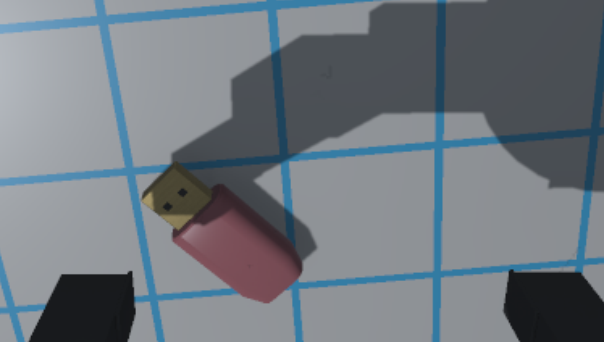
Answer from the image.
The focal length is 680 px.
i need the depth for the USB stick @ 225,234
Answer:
0.16 meters
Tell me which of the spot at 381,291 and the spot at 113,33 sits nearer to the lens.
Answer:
The spot at 113,33
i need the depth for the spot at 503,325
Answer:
0.19 meters
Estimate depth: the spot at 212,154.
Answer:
0.16 meters
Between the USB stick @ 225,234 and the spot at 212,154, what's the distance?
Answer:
0.02 meters
